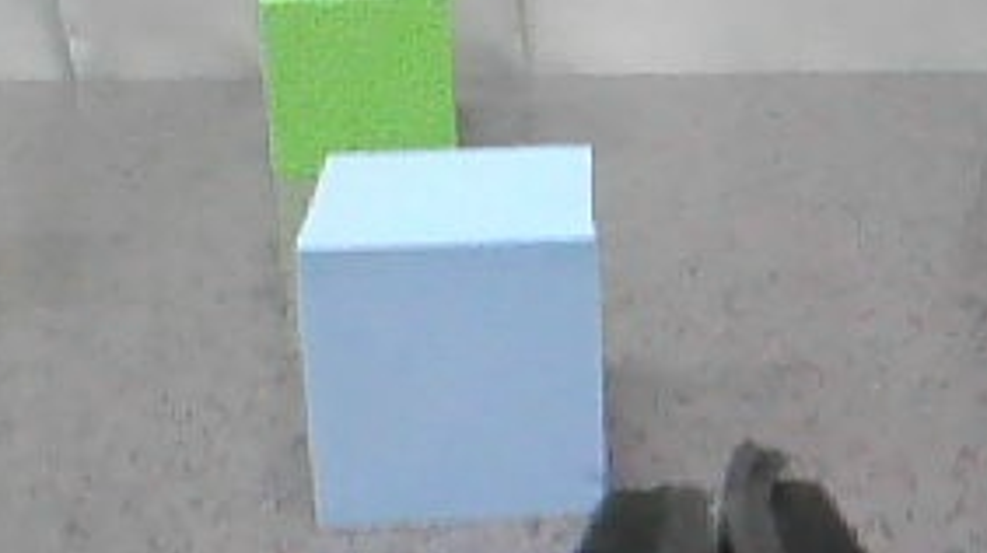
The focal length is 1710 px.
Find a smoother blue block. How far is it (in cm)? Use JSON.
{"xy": [446, 267], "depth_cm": 33.8}
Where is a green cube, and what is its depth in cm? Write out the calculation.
Position in the image: (351, 29)
Edge pixels: (268, 72), (453, 57)
Apparent size = sqrt((453 - 268)^2 + (72 - 57)^2) = 186 px
Real size: about 6.0 cm
Distance from the camera = focal length * real size / apparent size = 1710 * 6.0 / 186 = 55.2 cm
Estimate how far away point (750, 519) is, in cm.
11.4
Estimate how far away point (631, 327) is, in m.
0.45
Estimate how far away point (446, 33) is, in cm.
56.6
